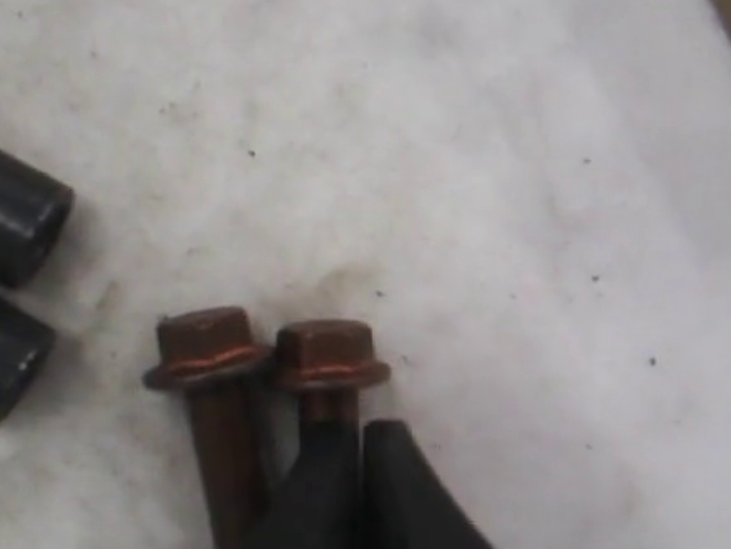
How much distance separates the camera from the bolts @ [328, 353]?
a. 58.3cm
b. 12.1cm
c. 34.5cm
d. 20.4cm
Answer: b.
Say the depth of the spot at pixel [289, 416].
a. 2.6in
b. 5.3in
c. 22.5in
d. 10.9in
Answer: b.
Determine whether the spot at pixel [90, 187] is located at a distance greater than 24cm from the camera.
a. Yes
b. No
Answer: b.
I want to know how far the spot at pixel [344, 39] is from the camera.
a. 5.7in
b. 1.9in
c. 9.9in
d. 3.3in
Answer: a.
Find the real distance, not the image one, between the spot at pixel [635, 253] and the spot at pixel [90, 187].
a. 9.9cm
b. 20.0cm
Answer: a.
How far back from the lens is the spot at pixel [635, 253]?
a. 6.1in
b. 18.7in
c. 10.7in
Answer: a.
